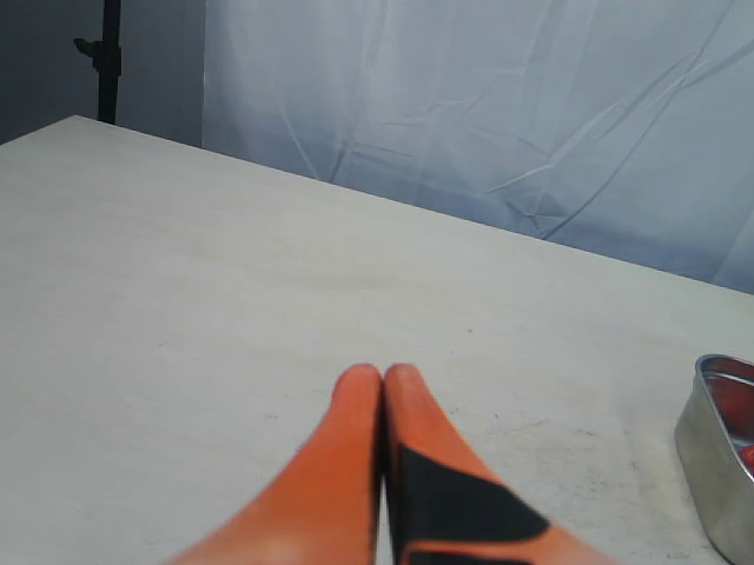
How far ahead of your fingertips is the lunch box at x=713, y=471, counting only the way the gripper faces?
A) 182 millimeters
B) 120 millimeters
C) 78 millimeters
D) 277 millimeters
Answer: A
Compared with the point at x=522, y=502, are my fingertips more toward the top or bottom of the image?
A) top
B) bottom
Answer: A
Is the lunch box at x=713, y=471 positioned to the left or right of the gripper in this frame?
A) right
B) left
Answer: A
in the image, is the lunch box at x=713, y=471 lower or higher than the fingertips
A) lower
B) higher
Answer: A
